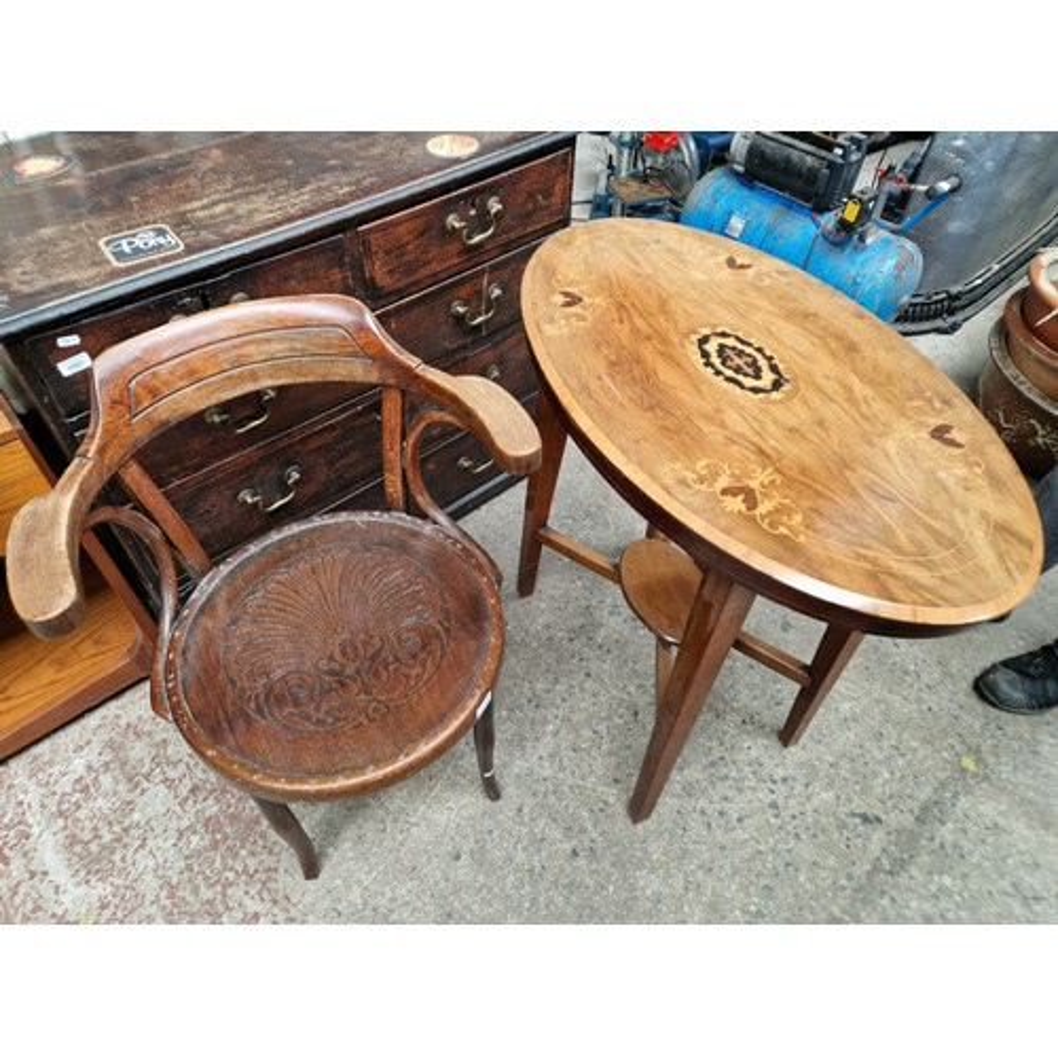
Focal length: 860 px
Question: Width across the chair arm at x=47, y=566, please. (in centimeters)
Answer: 8.0 centimeters.

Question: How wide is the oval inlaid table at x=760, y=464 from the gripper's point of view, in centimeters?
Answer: 80.6 centimeters.

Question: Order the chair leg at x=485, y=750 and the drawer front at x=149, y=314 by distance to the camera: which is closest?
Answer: The drawer front.

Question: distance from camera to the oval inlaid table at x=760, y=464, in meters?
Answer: 1.163 meters.

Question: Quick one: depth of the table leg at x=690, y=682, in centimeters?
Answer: 126.0 centimeters.

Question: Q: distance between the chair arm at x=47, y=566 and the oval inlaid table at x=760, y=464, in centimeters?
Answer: 88.5 centimeters.

